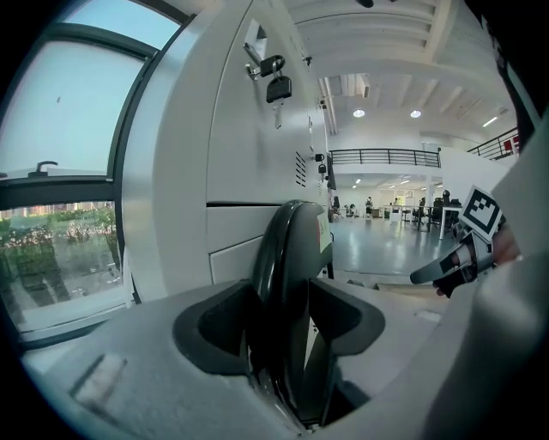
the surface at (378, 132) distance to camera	197 inches
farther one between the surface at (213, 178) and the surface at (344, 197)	The surface at (344, 197)
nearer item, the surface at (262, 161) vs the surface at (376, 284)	The surface at (262, 161)
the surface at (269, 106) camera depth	5 inches
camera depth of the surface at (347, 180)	257 inches
